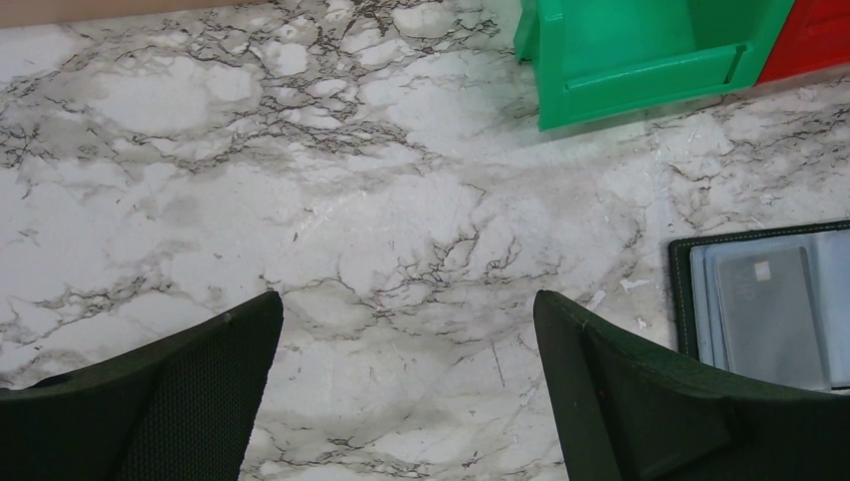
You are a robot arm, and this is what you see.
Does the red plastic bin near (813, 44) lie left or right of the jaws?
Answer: right
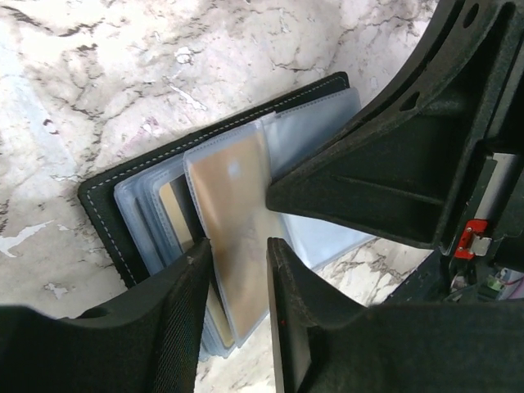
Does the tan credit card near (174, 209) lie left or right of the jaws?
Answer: left
